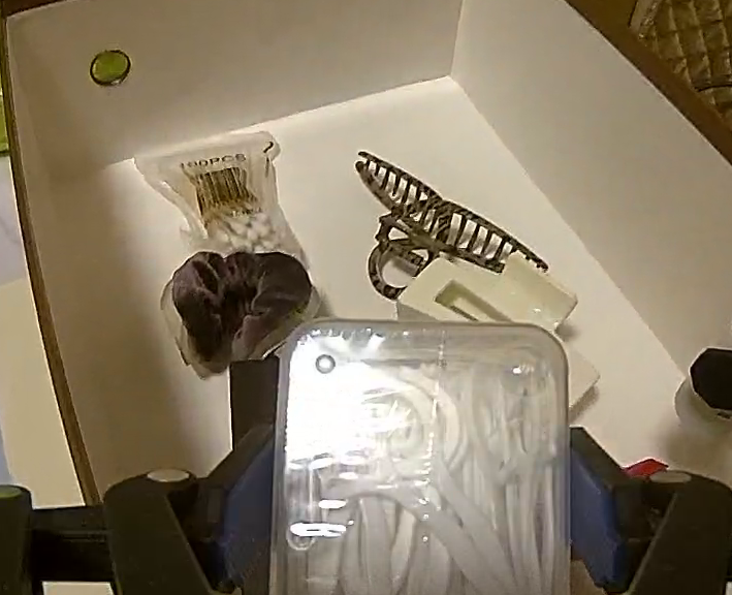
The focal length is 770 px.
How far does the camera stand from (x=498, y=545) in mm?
126

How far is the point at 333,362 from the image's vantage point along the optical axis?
0.144m

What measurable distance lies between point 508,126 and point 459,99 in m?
0.044

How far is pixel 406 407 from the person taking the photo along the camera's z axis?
139mm

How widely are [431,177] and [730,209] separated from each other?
0.553 feet

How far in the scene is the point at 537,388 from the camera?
0.140 meters

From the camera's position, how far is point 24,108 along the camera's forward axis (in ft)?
0.997

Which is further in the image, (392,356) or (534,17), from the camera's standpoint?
(534,17)

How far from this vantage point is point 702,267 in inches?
11.79

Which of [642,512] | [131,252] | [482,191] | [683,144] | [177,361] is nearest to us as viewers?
[642,512]

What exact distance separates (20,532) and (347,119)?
36.3cm

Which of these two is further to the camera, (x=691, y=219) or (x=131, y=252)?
(x=131, y=252)

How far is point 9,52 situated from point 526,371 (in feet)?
0.876

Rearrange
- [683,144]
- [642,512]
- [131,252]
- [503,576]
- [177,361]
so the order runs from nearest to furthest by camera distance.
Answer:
[642,512] < [503,576] < [683,144] < [177,361] < [131,252]

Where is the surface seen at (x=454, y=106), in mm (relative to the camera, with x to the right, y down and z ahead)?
(50, -110, 434)

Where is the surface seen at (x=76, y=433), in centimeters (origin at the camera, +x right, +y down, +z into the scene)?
(-7.2, 3.4, 18.1)

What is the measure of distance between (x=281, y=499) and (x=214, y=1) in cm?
27.8

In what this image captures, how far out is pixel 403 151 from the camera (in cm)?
41.0

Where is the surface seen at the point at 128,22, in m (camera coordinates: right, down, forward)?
(-0.111, -0.125, 0.329)

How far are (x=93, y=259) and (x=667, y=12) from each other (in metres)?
0.658

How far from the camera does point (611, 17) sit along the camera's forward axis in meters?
0.312

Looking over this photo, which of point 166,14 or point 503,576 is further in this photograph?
point 166,14

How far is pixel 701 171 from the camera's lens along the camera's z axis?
28.2 cm
